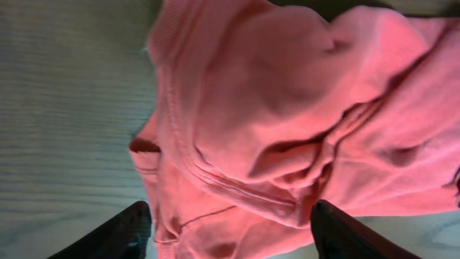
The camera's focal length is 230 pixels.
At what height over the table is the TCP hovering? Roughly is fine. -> The tips are 9 cm up.
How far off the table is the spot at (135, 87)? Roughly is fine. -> It's 0 cm up.
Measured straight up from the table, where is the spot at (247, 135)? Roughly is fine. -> Its height is 2 cm.
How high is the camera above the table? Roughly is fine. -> The camera is at 17 cm.
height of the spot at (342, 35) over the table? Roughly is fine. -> It's 2 cm up.
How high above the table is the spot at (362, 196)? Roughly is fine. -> Its height is 2 cm.
